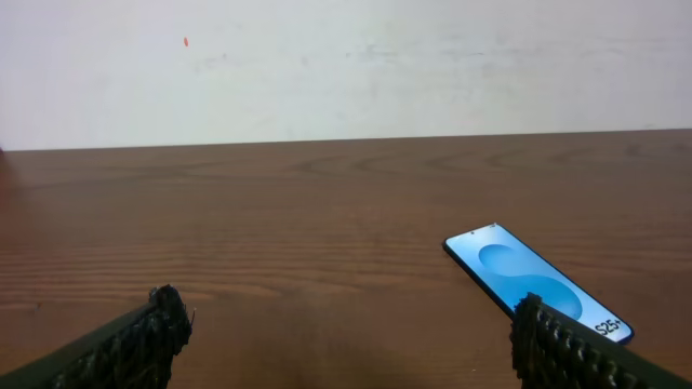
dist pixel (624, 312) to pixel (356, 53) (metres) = 0.455
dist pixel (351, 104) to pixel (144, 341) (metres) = 0.528
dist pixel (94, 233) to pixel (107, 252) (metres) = 0.046
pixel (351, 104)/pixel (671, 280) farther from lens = pixel (351, 104)
